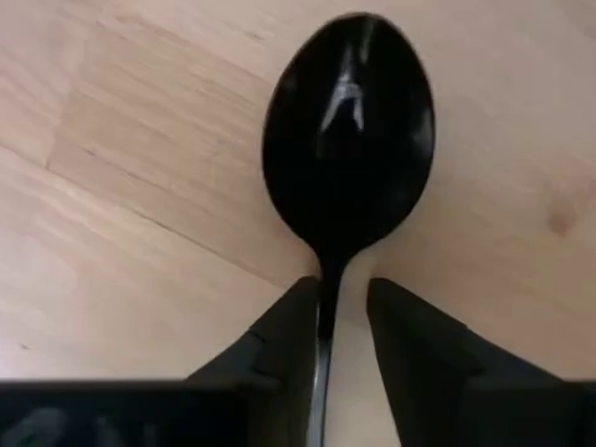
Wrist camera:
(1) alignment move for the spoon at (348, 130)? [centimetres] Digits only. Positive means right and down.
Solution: -0.3, -4.4
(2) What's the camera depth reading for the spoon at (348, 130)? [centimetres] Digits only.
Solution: 8.8
